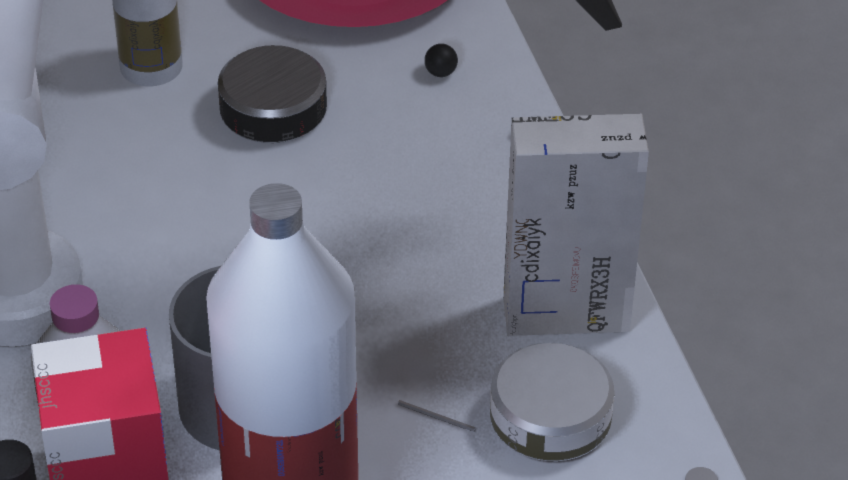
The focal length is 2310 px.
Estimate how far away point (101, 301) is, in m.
1.688
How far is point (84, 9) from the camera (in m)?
1.922
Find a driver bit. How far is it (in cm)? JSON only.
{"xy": [436, 416], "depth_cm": 160.9}
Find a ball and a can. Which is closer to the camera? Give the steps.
Ball: at (441, 60), depth ~ 184.5 cm
Can: at (551, 401), depth ~ 157.7 cm
Compare the depths: 157.7 < 184.5
Answer: can
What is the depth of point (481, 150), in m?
1.805
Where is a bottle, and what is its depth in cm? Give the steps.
Location: (283, 350)
Opposite edges: (210, 333), (354, 330)
Size in pixels = sqrt((354 - 210)**2 + (333 - 330)**2) = 144 px
Actual size ~ 8.6 cm
Distance from the camera = focal length * actual size / size in pixels = 2310 * 8.6 / 144 = 138.0 cm
